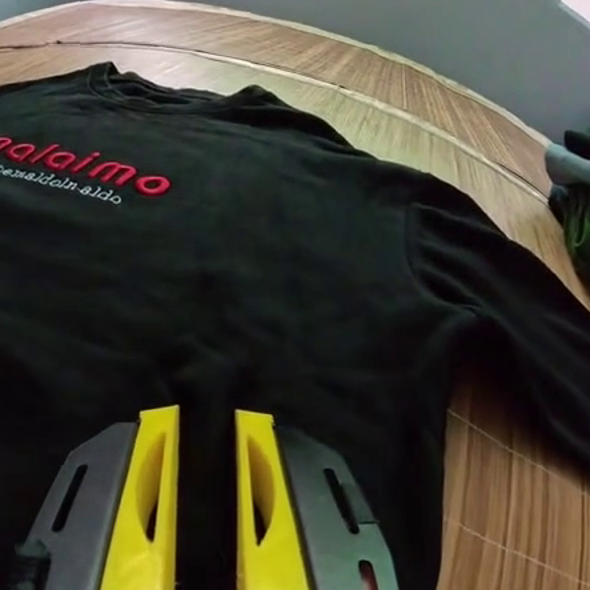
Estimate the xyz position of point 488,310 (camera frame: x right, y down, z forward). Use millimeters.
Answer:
(156, 3, 296)

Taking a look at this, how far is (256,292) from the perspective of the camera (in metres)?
0.24

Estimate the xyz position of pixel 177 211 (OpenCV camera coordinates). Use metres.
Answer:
(-0.081, -0.064, 0.270)

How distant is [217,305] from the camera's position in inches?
8.75

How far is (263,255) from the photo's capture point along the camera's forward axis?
0.26 m

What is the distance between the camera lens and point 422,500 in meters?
0.18

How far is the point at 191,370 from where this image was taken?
0.604 ft

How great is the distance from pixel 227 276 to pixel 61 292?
10.2 cm

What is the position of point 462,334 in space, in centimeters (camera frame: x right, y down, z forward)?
(12.3, 2.2, 26.8)

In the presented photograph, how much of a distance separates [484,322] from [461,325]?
27 millimetres

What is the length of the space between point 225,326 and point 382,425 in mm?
105

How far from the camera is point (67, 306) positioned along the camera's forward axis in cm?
18.8

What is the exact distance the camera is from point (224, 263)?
0.25 meters

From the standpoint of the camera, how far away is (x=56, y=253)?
21.3 centimetres

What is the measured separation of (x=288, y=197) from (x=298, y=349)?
0.441 feet

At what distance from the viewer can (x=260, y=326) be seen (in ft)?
0.72
